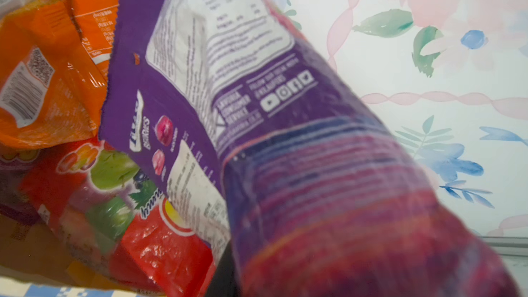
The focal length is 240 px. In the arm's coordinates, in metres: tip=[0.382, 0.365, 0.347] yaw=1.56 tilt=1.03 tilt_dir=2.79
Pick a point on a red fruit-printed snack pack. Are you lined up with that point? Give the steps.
Red fruit-printed snack pack: pixel (118, 224)
Spot straight below the gripper: (202, 251)
Offset right in the image ≈ -0.051 m
Offset up in the image ≈ 0.013 m
Image right, in the arm's axes = (cos(yaw), sin(yaw)) = (cos(1.56), sin(1.56)) = (0.011, 1.000)
Image up, in the arm's axes = (-sin(yaw), cos(yaw)) = (-1.000, 0.011)
Move = offset right · image right + offset up · image up = -0.051 · (0.011, 1.000) + 0.013 · (-1.000, 0.011) = (-0.014, -0.051) m
Target = tip + move = (0.382, 0.365) + (-0.014, -0.051) = (0.368, 0.314) m
Distance to move = √((-0.014)² + (-0.051)²) = 0.053 m
Lined up (within 0.02 m)? 0.053 ≥ 0.02, so no
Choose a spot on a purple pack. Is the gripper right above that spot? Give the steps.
Purple pack: pixel (214, 53)
Spot straight below the gripper: (202, 251)
Offset right in the image ≈ -0.036 m (measured parallel to the ground, though from here the point appears right of the landing spot)
Offset up in the image ≈ 0.057 m
Image right, in the arm's axes = (cos(yaw), sin(yaw)) = (cos(1.56), sin(1.56)) = (0.011, 1.000)
Image up, in the arm's axes = (-sin(yaw), cos(yaw)) = (-1.000, 0.011)
Move = offset right · image right + offset up · image up = -0.036 · (0.011, 1.000) + 0.057 · (-1.000, 0.011) = (-0.057, -0.035) m
Target = tip + move = (0.382, 0.365) + (-0.057, -0.035) = (0.325, 0.330) m
Distance to move = √((-0.057)² + (-0.035)²) = 0.067 m
Lined up (within 0.02 m)? 0.067 ≥ 0.02, so no
